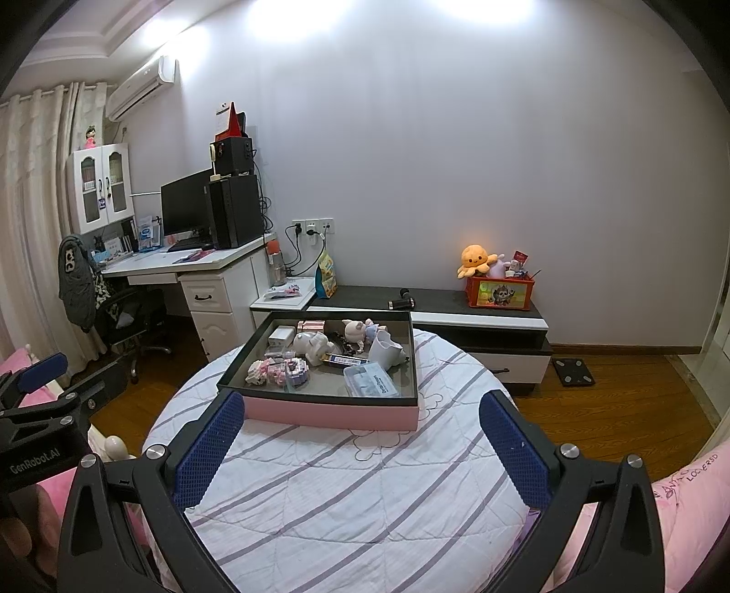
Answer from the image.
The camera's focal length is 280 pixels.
How far away from the viewer does the spot at pixel (433, 103) sit? I need it in m. Just the number.
Answer: 1.09
depth of the spot at pixel (595, 264)
I need it in m. Just the number.
Answer: 1.23
Please identify which of the spot at pixel (148, 303) and the spot at pixel (187, 430) is nearest the camera.
Answer: spot at pixel (187, 430)
How far is the spot at pixel (184, 104) from where the picture was taken? I need it in m. Just the number.
Answer: 1.28
Estimate how far from the lens the spot at pixel (319, 107) is. I need it in m. Just the number.
Answer: 1.21
